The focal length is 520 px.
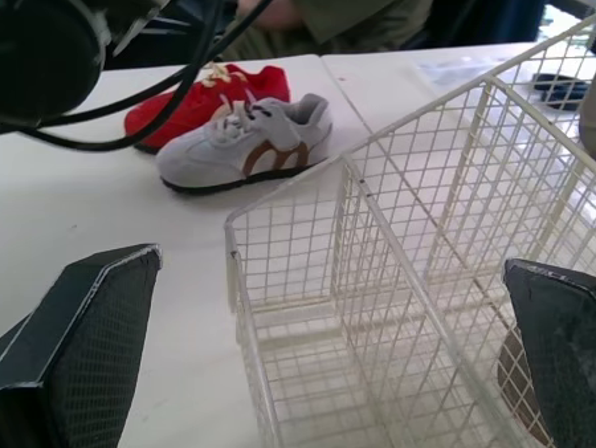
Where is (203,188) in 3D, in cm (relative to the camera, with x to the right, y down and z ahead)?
(-8.2, -3.0, 44.5)

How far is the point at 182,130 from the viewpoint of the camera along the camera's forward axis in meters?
0.50

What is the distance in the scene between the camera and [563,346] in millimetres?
79

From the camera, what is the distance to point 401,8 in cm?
87.7

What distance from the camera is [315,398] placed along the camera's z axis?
291 millimetres

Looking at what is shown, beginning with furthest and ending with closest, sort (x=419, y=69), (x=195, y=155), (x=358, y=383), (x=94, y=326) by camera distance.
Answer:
(x=419, y=69), (x=195, y=155), (x=358, y=383), (x=94, y=326)

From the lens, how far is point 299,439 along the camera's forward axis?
0.27 m

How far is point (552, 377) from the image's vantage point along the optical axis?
0.08 metres

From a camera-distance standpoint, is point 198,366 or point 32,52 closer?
point 32,52

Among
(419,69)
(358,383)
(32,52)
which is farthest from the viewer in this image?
(419,69)

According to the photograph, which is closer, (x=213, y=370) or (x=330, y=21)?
(x=213, y=370)

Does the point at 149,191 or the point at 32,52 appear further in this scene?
the point at 149,191

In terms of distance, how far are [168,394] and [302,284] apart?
0.372 feet

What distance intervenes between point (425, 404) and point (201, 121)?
1.102ft

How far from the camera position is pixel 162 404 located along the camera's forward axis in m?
0.29

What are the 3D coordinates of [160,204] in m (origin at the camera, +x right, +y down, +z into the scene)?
(-0.116, -0.016, 0.436)

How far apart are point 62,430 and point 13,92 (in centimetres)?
20.5

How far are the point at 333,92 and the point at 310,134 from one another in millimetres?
158

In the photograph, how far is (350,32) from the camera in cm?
89.7

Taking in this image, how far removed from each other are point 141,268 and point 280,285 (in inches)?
10.49

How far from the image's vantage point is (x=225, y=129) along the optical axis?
1.450ft

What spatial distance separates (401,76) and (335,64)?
3.59 inches

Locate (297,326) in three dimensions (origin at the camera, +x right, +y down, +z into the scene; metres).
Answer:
(-0.001, 0.066, 0.330)
